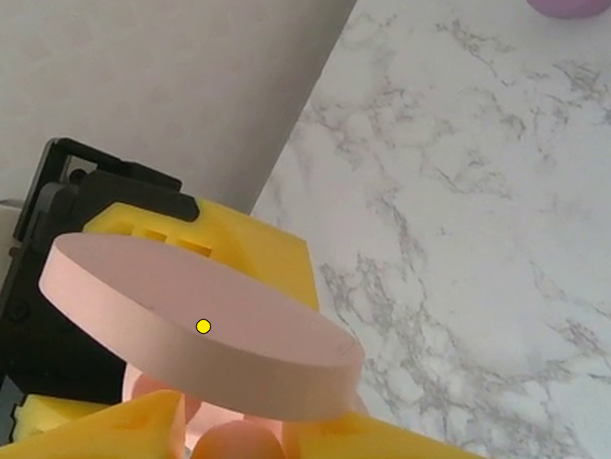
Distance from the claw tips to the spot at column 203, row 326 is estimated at 2.6 centimetres.
